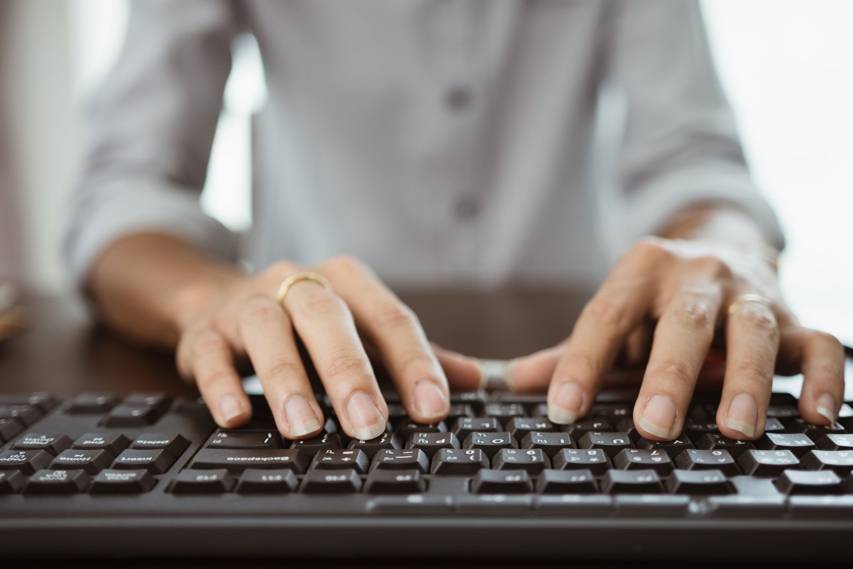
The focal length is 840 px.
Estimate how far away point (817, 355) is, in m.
0.294
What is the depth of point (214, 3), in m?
0.547
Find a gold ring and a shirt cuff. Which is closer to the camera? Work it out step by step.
Gold ring: at (299, 278), depth ≈ 33.4 cm
Shirt cuff: at (139, 217), depth ≈ 48.0 cm
Depths: 33.4 < 48.0
Closer to the camera: gold ring
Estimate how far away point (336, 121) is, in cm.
58.8
